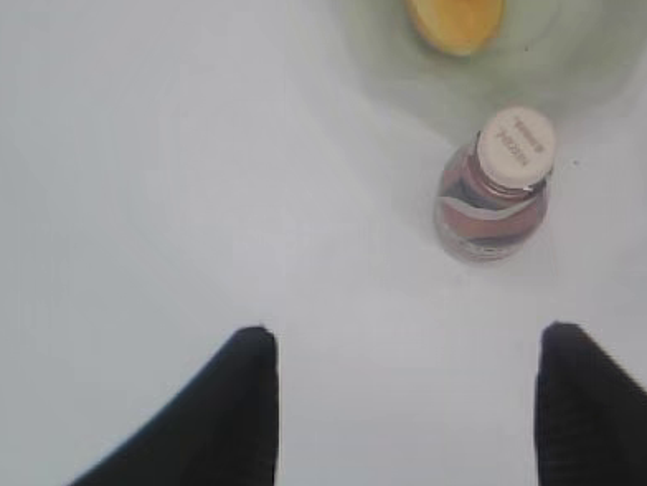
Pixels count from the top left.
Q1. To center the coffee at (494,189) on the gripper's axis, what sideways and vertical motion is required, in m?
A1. The alignment correction needed for the coffee at (494,189) in the gripper frame is 0.040 m to the right and 0.060 m down.

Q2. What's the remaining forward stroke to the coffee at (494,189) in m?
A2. Estimated 0.221 m.

